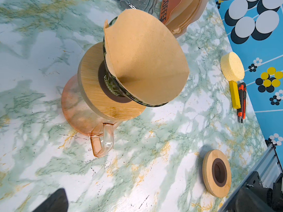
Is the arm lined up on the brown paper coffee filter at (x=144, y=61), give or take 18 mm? no
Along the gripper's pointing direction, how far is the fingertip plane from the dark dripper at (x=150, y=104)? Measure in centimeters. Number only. 8.2
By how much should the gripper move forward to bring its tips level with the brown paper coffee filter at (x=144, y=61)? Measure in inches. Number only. 6.0
